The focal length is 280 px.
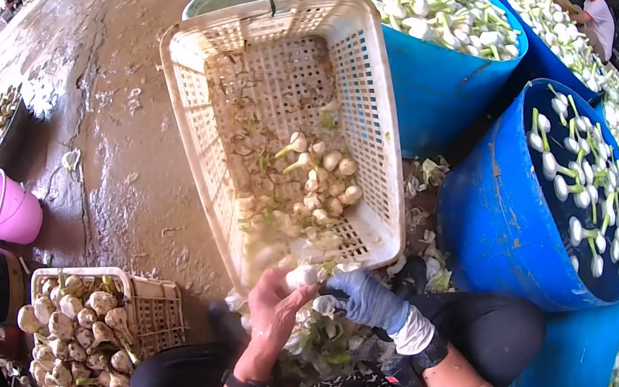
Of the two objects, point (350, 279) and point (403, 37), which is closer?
point (350, 279)

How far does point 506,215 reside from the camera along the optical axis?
0.452m

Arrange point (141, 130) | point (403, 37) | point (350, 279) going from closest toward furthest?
point (350, 279) < point (403, 37) < point (141, 130)

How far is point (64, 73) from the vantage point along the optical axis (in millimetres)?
927

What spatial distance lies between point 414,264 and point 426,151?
1.229 feet

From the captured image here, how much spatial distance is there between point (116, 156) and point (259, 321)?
0.841m

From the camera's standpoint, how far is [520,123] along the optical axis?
0.409m

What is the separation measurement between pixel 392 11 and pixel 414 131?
37.6cm

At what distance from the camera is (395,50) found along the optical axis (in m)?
0.490

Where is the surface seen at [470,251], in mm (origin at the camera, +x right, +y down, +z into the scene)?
(399, 138, 603)

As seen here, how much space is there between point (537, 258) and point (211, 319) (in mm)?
753

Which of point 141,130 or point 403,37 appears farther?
point 141,130

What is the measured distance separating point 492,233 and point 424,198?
0.313 metres

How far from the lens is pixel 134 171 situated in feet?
2.603

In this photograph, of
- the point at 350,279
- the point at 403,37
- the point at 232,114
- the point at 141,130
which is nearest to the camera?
the point at 350,279

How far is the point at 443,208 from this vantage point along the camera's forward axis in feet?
2.471

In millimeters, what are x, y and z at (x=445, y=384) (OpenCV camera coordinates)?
(185, 251, 278)

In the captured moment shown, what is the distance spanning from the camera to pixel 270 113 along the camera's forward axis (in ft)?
2.194

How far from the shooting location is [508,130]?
1.484ft

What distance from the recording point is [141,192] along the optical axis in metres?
0.771

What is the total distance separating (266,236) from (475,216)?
1.640ft

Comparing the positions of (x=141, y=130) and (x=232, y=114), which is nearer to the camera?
(x=232, y=114)

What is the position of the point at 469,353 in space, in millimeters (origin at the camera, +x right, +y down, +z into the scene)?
(248, 240, 329)
